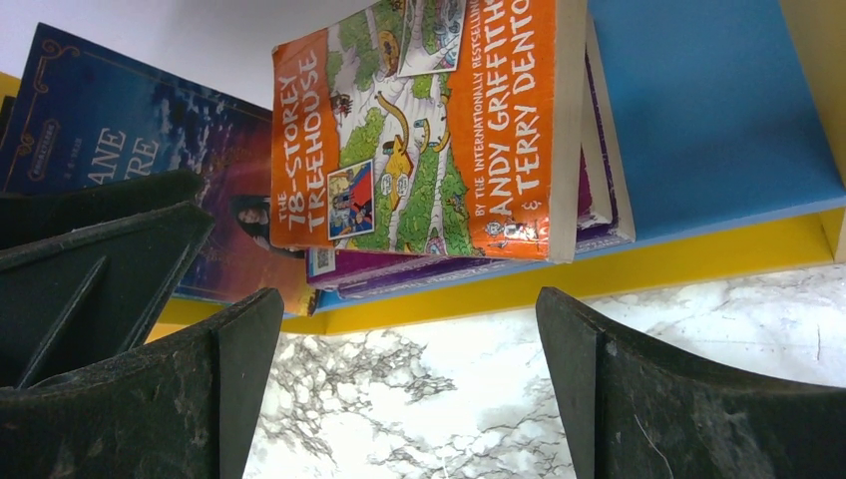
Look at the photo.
Q: Check whether the orange book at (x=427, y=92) sits less than 30 cm away from the jaw tips. Answer yes or no.
A: yes
